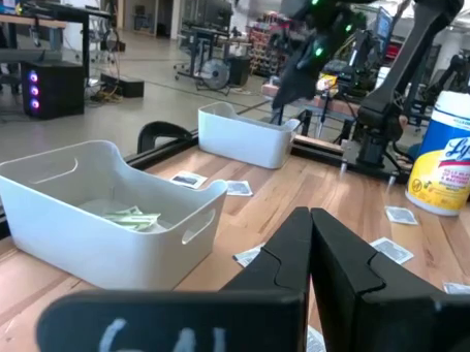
Say whether the white bin at [70, 183] is less than 600 millimetres from the pincer tips. Reply YES or NO.
Answer: YES
